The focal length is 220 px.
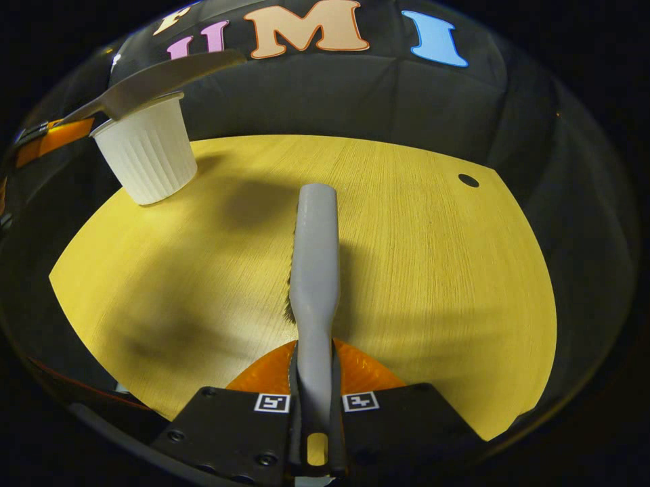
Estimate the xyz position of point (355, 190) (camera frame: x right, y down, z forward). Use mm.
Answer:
(40, -79, 276)

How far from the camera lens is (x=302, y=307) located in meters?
0.11

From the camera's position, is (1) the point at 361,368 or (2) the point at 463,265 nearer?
(1) the point at 361,368

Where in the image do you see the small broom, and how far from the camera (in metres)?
(316, 257), 0.122 metres

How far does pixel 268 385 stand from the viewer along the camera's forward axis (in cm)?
7.5

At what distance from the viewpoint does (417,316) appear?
0.17 m

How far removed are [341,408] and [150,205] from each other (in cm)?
40.7

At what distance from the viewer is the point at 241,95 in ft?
1.16

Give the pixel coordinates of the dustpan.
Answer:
(163, 78)

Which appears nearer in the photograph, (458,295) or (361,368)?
(361,368)

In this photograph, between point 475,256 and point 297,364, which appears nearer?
point 297,364

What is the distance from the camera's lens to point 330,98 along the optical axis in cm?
35.1

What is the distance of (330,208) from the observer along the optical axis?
0.14 meters

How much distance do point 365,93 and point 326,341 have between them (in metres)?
0.47

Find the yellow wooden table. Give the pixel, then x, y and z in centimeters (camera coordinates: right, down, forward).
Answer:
(435, 270), at (11.2, 3.1, 19.9)

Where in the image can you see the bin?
(147, 158)

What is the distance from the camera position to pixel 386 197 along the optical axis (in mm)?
267

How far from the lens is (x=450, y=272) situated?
0.20 m

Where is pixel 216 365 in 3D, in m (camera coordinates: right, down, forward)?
(-0.090, 0.116, 0.137)

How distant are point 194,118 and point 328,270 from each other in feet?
1.94

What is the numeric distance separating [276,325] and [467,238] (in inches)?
9.48
